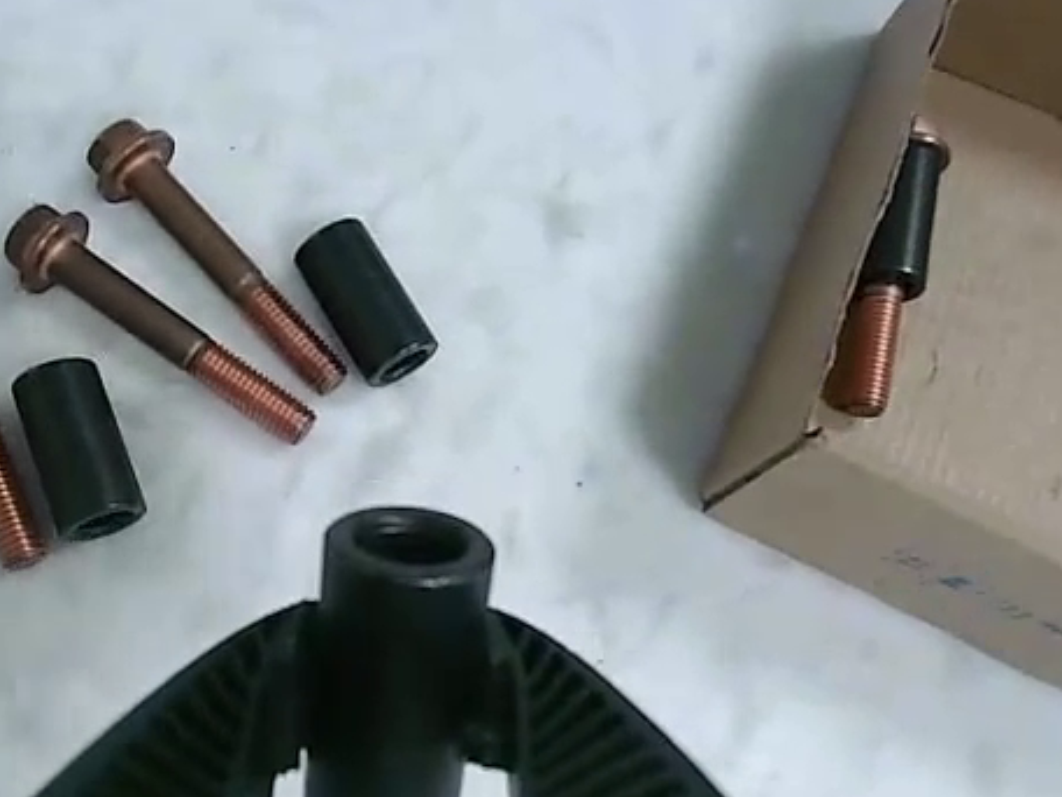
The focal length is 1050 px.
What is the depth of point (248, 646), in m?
0.121
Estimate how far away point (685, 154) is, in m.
0.241
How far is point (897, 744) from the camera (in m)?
0.200
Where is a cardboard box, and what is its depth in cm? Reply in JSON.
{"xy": [988, 565], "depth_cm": 17.5}
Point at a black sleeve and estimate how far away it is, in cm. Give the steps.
Position in the image: (399, 623)
Endpoints: (306, 682), (511, 682)
Span in the image = 511 - 306 = 205 px
Physical span ~ 2.4 cm
Depth = focal length * physical span / span in the image = 1050 * 2.4 / 205 = 12.3 cm
